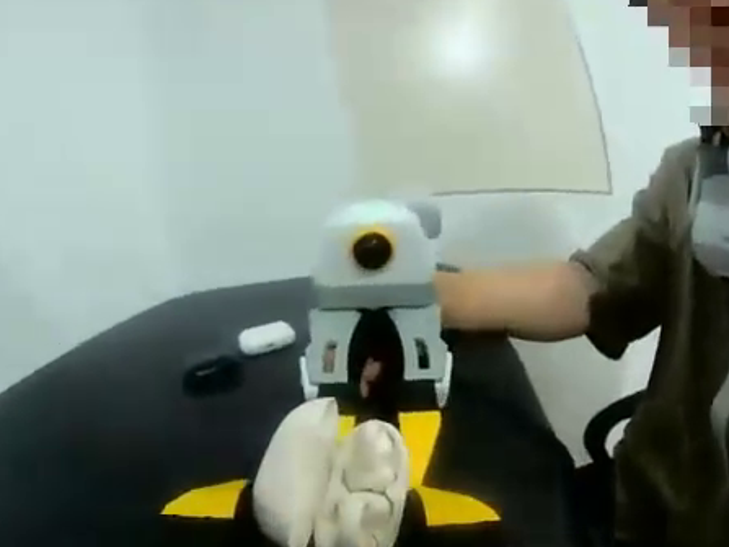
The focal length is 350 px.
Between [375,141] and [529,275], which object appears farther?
[375,141]

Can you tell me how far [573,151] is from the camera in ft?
2.081

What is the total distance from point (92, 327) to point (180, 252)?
1.014 feet

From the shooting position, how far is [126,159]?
0.634m

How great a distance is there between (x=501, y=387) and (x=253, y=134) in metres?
0.710

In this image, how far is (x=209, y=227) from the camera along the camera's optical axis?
2.486 ft

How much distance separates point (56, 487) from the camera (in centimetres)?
12.1

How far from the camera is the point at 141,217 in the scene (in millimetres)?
684

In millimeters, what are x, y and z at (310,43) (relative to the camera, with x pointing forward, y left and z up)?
(645, 103, 524)

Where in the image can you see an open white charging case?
(336, 492)

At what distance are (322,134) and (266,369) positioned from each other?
1.826 ft

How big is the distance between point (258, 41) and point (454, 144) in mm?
503

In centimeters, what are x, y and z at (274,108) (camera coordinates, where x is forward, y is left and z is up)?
(68.7, 18.6, 37.2)

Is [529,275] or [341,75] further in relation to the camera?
[341,75]

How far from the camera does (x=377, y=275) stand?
0.679 ft

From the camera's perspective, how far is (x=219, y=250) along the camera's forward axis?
0.768 metres

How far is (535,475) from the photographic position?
129 mm

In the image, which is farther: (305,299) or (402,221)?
(305,299)
